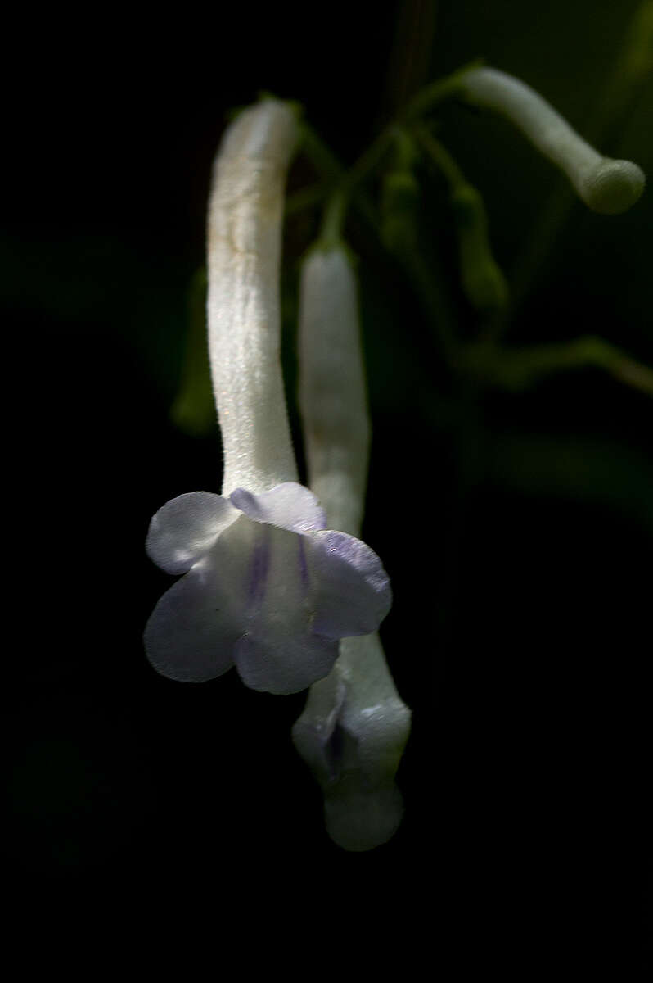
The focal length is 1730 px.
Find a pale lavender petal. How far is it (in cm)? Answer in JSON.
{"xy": [209, 608], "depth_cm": 10.1}
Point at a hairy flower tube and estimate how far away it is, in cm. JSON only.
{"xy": [337, 471], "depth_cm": 11.3}
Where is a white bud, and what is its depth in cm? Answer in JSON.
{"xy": [556, 141], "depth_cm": 11.0}
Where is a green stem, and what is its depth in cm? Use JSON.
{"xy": [437, 92], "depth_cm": 12.4}
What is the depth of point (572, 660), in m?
0.140
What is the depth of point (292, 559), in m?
0.103
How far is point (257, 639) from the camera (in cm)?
10.0
